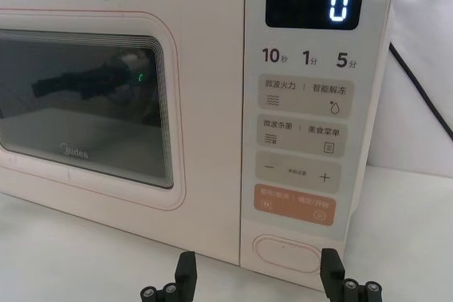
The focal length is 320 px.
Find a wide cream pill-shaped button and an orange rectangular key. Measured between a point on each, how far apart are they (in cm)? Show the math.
Wide cream pill-shaped button: at (285, 253), depth ≈ 24.6 cm
Orange rectangular key: at (297, 204), depth ≈ 22.4 cm
Gap across the image ≈ 4.3 cm
Depth gap = 24.6 - 22.4 = 2.2 cm
Total distance = √(gap across the image² + depth gap²) = √(4.3² + 2.2²) = 4.8 cm
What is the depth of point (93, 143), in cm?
28.7
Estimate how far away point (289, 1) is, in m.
0.176
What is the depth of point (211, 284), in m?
0.273
